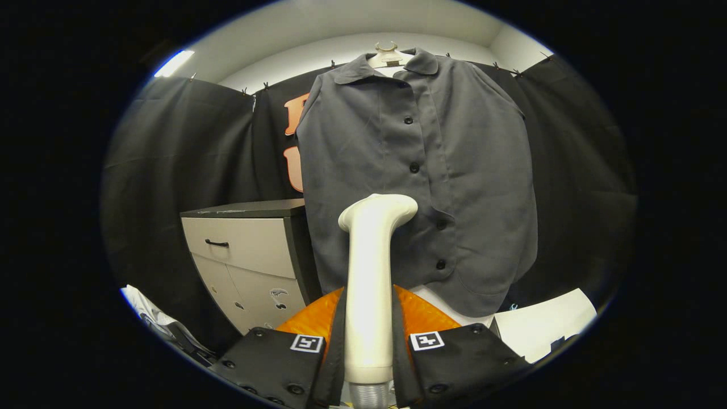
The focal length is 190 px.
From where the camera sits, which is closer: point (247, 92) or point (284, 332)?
point (284, 332)

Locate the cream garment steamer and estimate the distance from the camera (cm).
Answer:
[372, 272], 11.8 cm

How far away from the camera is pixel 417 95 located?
0.260 m

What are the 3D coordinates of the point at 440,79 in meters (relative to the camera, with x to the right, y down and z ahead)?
(0.138, -0.293, 0.247)

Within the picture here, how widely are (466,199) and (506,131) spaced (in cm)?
15.7

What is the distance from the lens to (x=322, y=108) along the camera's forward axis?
0.302m

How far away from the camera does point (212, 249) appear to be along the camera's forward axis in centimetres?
39.5

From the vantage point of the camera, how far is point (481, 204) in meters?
0.248

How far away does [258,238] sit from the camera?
1.113ft

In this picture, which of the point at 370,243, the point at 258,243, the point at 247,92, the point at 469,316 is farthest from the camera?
the point at 247,92

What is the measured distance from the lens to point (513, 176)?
21.8 centimetres

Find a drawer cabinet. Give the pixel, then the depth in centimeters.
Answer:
[250, 255], 35.5 centimeters

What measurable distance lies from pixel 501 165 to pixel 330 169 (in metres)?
0.279

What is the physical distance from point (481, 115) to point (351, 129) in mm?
232

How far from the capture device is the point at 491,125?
0.230m

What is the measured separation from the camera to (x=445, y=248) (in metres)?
0.264

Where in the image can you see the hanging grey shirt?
(420, 170)

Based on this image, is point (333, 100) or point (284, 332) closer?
point (284, 332)

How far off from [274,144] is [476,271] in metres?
1.271

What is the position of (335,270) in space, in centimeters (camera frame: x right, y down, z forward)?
(-5.5, 11.2, 29.6)
